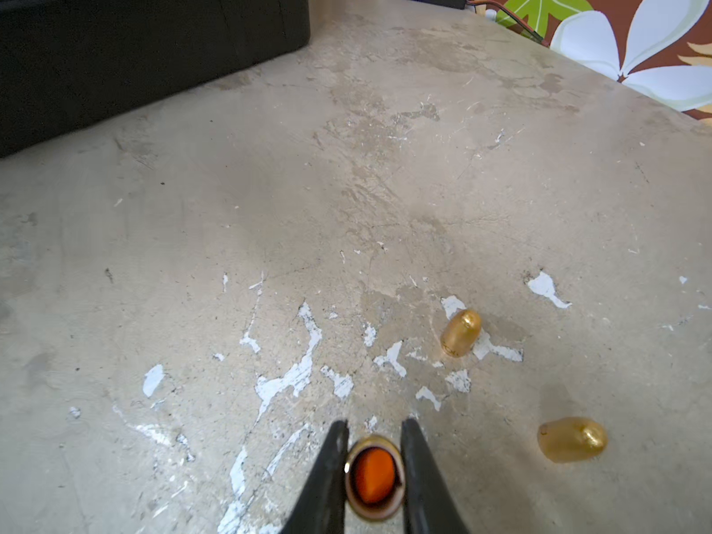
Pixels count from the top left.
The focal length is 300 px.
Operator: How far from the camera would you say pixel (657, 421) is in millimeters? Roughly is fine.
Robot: Pixel (657, 421) sits 171 millimetres from the camera.
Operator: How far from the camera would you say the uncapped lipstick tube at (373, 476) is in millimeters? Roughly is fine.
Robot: The uncapped lipstick tube at (373, 476) sits 74 millimetres from the camera.
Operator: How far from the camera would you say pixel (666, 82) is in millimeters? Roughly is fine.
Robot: Pixel (666, 82) sits 366 millimetres from the camera.
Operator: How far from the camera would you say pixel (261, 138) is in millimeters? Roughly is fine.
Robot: Pixel (261, 138) sits 317 millimetres from the camera.
